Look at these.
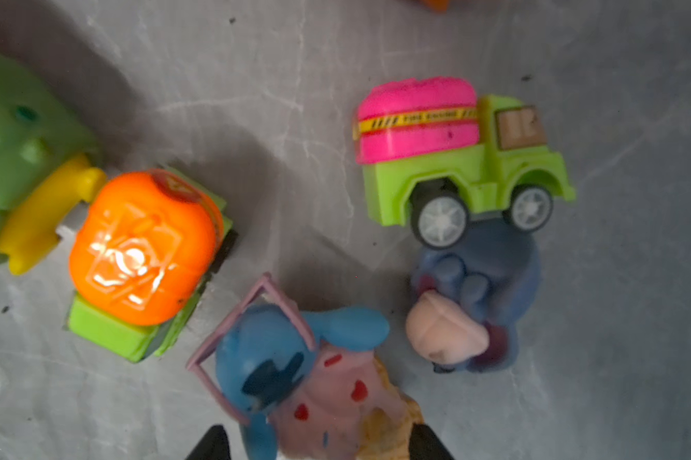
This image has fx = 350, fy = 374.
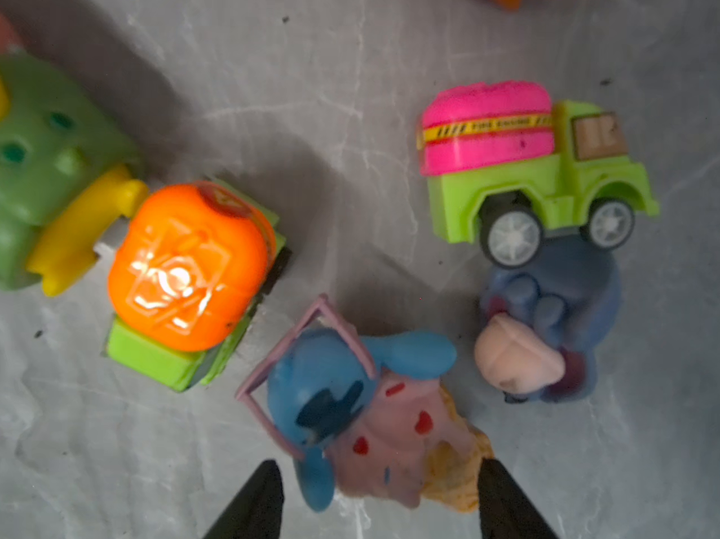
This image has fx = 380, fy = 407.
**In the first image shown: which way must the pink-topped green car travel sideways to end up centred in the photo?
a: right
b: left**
b

